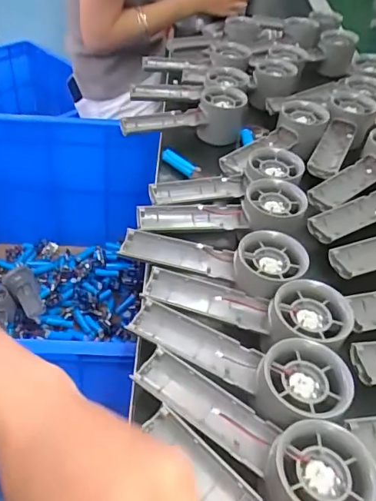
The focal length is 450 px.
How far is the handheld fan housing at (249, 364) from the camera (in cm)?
32.6
